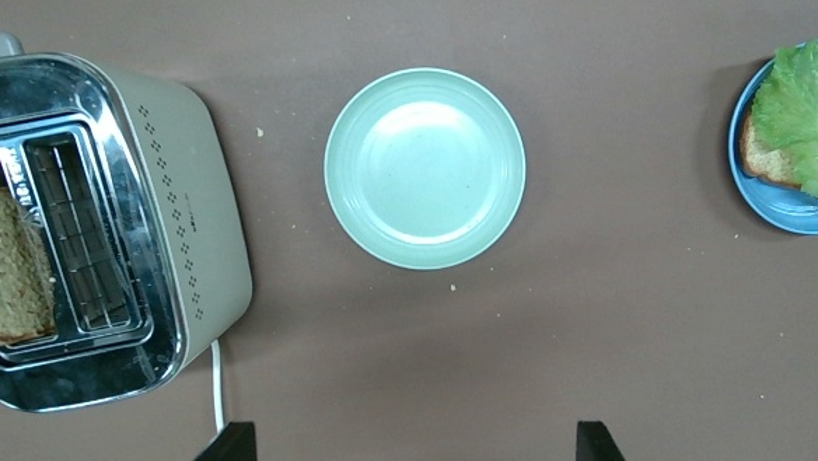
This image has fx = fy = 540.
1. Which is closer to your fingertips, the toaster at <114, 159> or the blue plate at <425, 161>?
toaster
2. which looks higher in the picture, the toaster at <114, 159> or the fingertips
the toaster at <114, 159>
